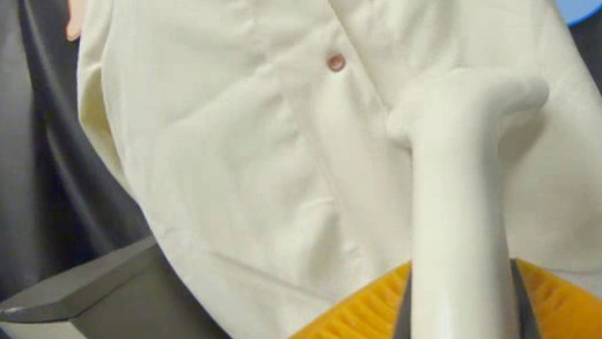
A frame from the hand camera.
**Is pixel (327, 111) nearer than 0.7 m to the camera or not?
A: No B: Yes**
B

**is the cream garment steamer at pixel (461, 230) more distant from the lens than the lowest visible button at pixel (336, 63)
A: No B: Yes**
A

**Out of pixel (552, 90) and the cream short-sleeved shirt at pixel (277, 68), which is closer in?
A: the cream short-sleeved shirt at pixel (277, 68) B: pixel (552, 90)**
B

**How far away from the viewer does pixel (220, 81) sit?
A: 0.636 m B: 0.146 m C: 0.305 m**
C

**Report the depth value at pixel (258, 325).
A: 0.308 m B: 0.165 m**
A

